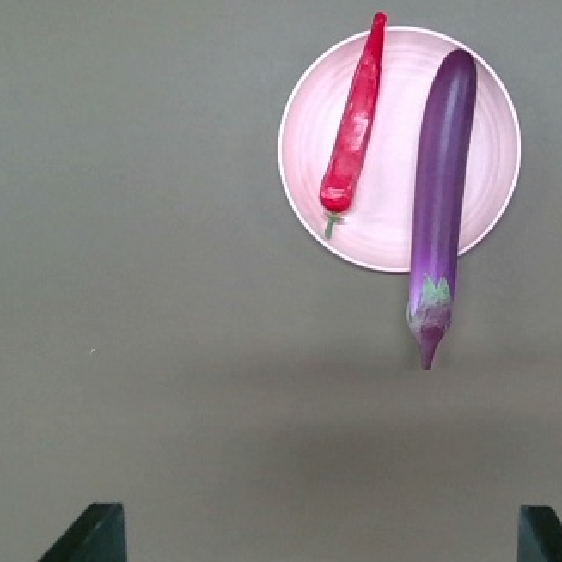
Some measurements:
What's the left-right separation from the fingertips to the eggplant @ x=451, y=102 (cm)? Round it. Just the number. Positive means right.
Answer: +7
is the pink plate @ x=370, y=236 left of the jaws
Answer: no
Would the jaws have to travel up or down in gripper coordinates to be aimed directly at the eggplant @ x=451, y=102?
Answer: up
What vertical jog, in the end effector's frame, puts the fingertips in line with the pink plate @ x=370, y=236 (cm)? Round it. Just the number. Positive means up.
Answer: +5
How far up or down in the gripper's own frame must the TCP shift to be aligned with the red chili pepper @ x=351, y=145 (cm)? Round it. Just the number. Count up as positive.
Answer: +13
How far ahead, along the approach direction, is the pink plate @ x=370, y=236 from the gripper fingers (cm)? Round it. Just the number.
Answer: 41
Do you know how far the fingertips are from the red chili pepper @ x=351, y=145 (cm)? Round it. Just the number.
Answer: 41
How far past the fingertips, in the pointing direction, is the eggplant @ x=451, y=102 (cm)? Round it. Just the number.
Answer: 36
